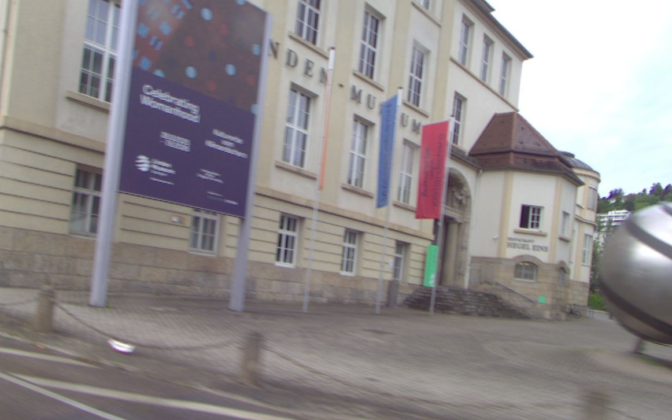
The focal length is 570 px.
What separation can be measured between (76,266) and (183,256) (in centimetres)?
366

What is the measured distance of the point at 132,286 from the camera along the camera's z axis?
1625cm

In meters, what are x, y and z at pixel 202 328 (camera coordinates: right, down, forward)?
(-2.70, 2.30, 11.20)

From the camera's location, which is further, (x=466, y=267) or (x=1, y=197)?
(x=466, y=267)

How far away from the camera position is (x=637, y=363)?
12.8 meters

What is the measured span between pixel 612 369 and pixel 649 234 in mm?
2776

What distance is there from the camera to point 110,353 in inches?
303

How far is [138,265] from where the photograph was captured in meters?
16.4

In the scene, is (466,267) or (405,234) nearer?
(405,234)

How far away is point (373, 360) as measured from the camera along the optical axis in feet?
32.5

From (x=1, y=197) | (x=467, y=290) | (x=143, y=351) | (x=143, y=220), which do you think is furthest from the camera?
(x=467, y=290)

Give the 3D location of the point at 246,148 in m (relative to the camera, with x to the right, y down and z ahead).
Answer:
(-2.44, -1.59, 15.49)

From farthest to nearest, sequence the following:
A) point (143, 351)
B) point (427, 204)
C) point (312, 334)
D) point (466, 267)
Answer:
point (466, 267) > point (427, 204) > point (312, 334) > point (143, 351)

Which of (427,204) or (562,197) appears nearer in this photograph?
(427,204)

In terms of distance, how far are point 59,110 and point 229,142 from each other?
4625mm

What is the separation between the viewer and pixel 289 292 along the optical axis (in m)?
21.8

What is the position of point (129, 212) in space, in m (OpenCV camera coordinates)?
(-6.07, 0.05, 16.32)

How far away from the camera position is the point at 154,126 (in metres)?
13.2

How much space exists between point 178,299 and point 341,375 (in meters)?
8.97

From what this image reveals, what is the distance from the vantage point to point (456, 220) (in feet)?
115

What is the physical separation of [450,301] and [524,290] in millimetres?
8979

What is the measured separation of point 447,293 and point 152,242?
54.0 ft

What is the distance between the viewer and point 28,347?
7.50 metres
